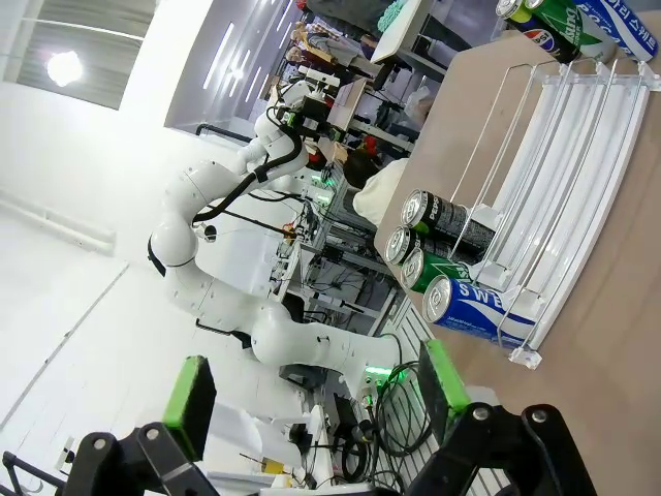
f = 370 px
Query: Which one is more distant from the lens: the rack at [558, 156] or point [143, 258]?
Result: Probably point [143, 258].
